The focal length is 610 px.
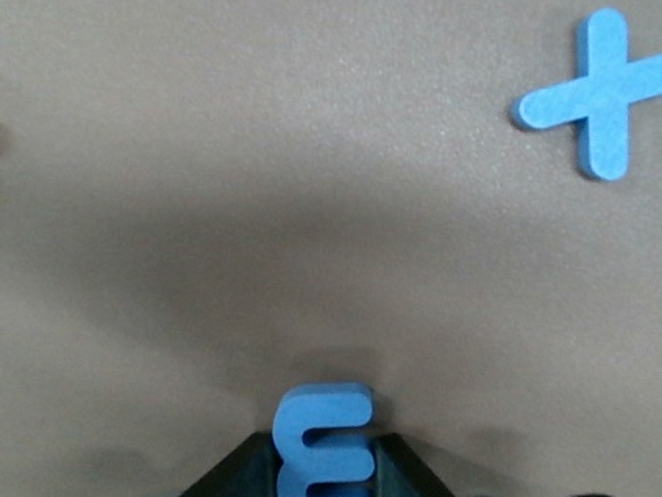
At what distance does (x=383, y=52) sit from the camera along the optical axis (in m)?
0.140

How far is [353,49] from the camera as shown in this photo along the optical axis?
5.53 inches

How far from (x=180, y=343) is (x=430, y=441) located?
2.62 inches

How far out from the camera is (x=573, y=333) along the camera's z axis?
145mm

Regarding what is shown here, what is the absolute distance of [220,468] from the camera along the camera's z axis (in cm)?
13.5

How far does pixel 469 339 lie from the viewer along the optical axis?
0.481 feet

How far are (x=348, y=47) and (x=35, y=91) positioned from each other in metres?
0.076

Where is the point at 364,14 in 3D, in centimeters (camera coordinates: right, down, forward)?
(0.8, -5.4, 13.9)

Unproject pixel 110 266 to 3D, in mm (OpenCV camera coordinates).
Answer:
(-54, 4, 151)

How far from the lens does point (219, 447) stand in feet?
0.507

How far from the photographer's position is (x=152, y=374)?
153 mm

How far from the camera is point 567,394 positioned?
0.481ft

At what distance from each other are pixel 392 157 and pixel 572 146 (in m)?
0.043

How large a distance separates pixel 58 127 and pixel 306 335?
0.078 metres

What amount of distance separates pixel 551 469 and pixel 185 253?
0.106 m

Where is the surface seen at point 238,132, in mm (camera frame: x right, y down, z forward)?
(-22, -28, 145)

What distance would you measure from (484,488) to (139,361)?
9.2cm

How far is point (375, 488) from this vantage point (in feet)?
0.489
